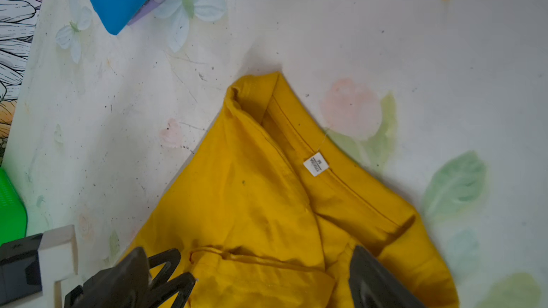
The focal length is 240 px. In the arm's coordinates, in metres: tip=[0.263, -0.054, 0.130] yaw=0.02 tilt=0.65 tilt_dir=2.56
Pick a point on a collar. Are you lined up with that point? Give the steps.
Collar: pixel (338, 182)
Going straight down, the gripper lands at: (321, 174)
Offset right in the image ≈ 0.013 m
Offset up in the image ≈ -0.005 m
Image right, in the arm's axes = (cos(yaw), sin(yaw)) = (cos(0.02), sin(0.02)) = (1.000, 0.020)
Image up, in the arm's axes = (-sin(yaw), cos(yaw)) = (-0.020, 1.000)
Move = offset right × image right + offset up × image up = 0.013 × (1.000, 0.020) + (-0.005) × (-0.020, 1.000) = (0.013, -0.005) m
New position = tip + move = (0.263, -0.054) + (0.013, -0.005) = (0.276, -0.059) m
Length of the move = √(0.013² + (-0.005)²) = 0.014 m
Lined up (within 0.02 m)? 0.014 < 0.02, so yes
